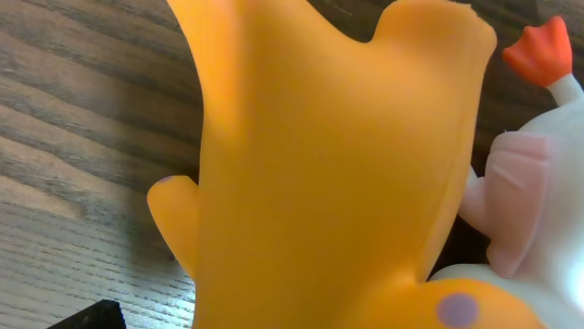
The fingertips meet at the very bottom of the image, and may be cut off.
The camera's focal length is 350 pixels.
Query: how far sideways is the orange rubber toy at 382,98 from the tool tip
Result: right by 20 mm
